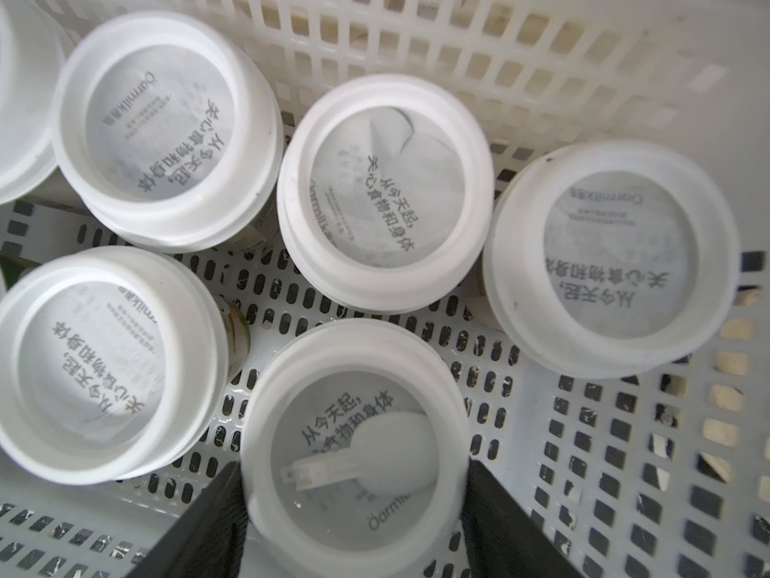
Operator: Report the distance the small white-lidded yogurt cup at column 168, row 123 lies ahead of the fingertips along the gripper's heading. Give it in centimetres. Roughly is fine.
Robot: 6
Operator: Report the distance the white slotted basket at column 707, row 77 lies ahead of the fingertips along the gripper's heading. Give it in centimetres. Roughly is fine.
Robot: 5
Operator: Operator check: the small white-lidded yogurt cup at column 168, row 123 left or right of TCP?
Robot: left
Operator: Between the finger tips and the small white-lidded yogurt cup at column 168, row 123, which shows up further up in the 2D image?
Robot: the small white-lidded yogurt cup at column 168, row 123
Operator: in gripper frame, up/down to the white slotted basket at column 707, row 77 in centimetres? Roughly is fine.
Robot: 10 up
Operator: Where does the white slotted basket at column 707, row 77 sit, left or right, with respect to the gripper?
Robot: right
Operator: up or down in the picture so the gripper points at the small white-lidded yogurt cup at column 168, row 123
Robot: up
